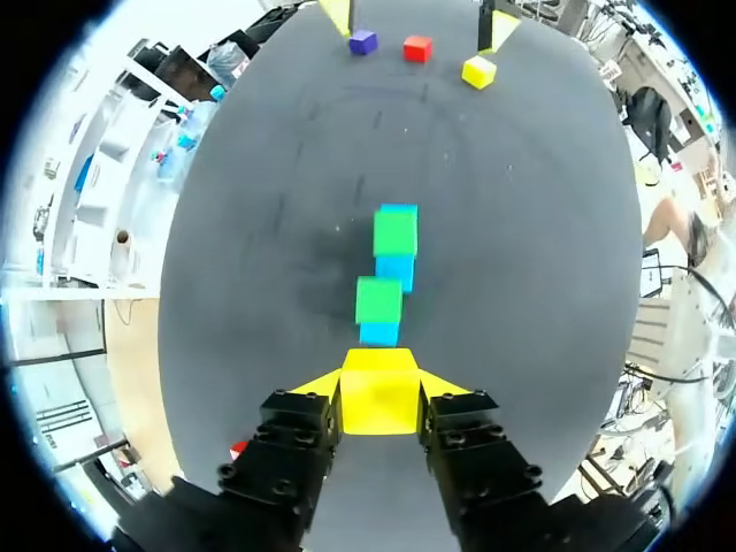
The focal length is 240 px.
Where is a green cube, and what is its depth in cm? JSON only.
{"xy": [380, 293], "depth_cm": 16.4}
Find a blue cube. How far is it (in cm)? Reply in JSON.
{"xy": [382, 334], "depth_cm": 19.2}
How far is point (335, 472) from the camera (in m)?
0.223
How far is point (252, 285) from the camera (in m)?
0.241
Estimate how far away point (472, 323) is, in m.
0.211
